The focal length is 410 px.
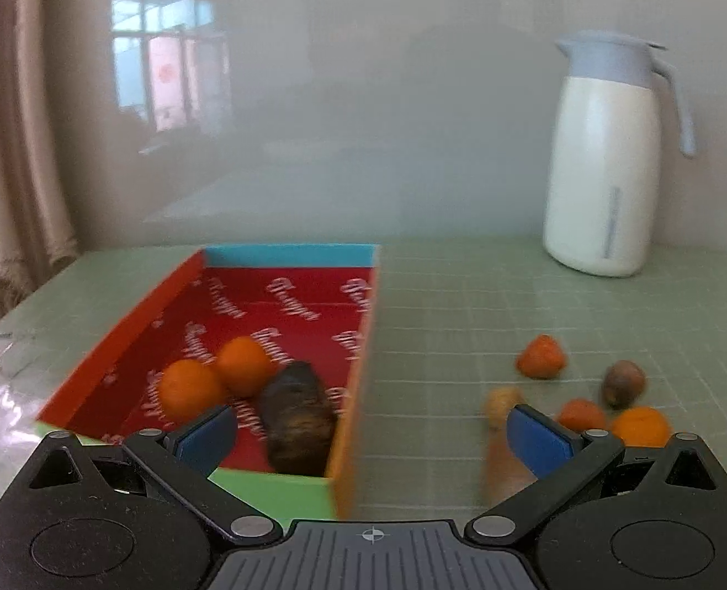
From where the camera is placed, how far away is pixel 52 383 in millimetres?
279

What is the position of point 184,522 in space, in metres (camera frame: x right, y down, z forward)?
(-0.031, 0.038, 0.058)

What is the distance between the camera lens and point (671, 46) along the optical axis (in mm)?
365

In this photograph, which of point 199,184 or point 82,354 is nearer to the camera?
point 82,354

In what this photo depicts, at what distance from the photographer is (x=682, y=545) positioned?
0.042 metres

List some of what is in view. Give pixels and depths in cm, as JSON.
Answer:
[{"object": "green mat", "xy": [457, 314], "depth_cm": 35.8}, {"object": "red box", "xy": [286, 286], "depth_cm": 37.4}]

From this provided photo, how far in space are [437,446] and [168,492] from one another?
18.4 cm

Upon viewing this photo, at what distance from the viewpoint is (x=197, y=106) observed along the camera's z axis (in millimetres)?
505

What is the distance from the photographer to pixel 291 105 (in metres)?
0.493

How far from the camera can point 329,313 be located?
0.363 metres

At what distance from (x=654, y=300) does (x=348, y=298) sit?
31.5 cm

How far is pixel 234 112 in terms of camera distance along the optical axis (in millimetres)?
505

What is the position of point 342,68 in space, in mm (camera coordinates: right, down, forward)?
(-28, -285, 464)

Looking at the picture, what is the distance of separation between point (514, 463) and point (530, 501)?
0.112 m

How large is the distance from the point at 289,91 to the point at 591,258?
417mm

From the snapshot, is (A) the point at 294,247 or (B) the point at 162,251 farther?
(B) the point at 162,251

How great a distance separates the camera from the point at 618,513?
0.056m
